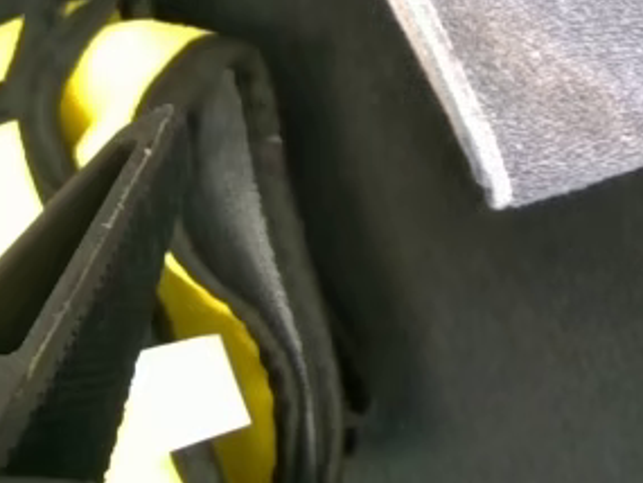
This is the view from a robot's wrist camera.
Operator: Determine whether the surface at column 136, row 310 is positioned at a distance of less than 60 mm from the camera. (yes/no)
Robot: no
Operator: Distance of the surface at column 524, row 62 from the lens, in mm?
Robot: ~193 mm
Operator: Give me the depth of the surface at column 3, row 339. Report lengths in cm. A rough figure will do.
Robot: ~8 cm
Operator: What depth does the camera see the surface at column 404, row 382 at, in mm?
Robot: ~231 mm
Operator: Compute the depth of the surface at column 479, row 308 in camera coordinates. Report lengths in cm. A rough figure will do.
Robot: ~22 cm
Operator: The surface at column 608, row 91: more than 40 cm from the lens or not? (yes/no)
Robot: no
